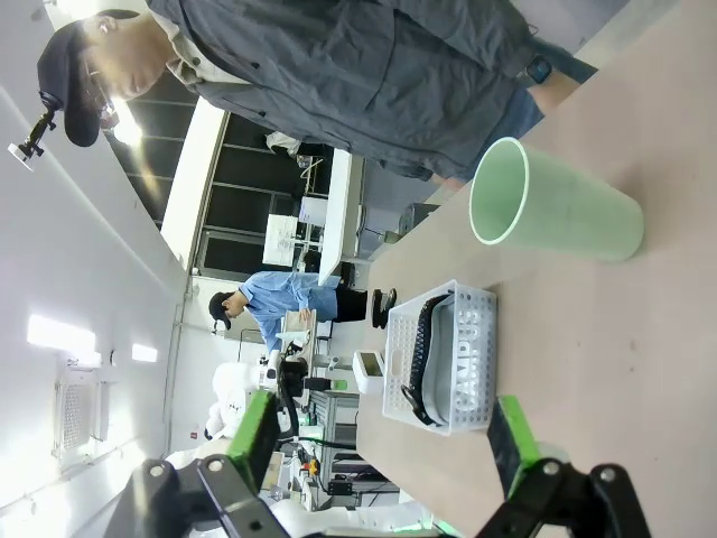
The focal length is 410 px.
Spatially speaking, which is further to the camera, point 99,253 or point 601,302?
point 99,253

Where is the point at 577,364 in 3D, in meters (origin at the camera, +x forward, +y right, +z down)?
(0.422, 0.265, 0.097)

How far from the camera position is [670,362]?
0.912 ft

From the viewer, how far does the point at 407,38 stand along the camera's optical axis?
1.681 ft

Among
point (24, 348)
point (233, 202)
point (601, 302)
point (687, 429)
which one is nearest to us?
point (687, 429)

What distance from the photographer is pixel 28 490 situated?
2482 mm

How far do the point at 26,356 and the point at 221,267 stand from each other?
10.352 ft

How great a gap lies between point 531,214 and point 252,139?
5.487 meters

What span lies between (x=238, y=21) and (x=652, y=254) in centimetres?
58.9

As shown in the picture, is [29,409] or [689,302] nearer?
[689,302]

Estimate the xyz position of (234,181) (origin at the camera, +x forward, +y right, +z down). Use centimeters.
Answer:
(531.1, -158.8, -137.9)

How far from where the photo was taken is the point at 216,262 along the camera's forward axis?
5.528 m

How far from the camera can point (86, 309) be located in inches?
141.02

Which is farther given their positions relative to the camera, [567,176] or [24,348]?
[24,348]

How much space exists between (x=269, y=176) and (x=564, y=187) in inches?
212.25

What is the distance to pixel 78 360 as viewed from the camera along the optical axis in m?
3.477

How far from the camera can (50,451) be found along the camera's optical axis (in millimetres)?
2933

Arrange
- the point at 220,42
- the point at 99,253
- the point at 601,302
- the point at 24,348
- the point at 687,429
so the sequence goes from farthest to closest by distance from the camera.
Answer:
the point at 99,253 > the point at 24,348 > the point at 220,42 > the point at 601,302 > the point at 687,429

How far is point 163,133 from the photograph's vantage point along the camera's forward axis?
459.3 centimetres

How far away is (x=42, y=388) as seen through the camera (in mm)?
2872

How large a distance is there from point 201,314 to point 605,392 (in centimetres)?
590.7

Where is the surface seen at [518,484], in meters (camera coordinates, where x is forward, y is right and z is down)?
(0.094, 0.045, 0.054)

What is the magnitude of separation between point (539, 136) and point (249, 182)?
521.5 cm
